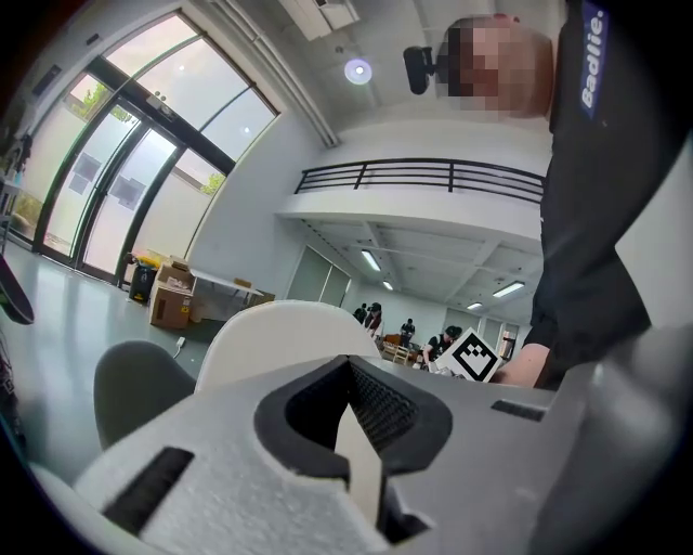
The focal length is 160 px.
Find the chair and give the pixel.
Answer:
[135, 391]

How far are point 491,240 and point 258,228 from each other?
149.67 inches

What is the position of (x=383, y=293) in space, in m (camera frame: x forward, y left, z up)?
(6.575, -1.536, -0.632)

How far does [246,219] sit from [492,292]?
5921 mm

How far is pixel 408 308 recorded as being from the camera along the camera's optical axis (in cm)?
607.5

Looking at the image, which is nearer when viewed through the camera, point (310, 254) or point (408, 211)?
point (408, 211)

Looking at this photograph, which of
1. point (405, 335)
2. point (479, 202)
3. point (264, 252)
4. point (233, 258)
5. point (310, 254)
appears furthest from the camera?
point (405, 335)

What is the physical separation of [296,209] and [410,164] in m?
2.163

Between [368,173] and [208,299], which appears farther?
[368,173]

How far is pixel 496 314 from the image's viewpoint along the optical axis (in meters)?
4.840

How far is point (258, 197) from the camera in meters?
2.692

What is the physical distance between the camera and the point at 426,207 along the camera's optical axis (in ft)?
5.945

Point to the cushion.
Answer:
[282, 336]

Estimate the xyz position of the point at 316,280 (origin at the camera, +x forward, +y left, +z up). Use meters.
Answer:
(4.791, 0.876, -0.072)

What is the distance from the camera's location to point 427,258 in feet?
10.632

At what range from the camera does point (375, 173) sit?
2573 mm

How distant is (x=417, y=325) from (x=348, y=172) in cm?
553.9

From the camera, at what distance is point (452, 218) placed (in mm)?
1646

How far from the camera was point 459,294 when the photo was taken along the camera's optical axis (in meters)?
4.524
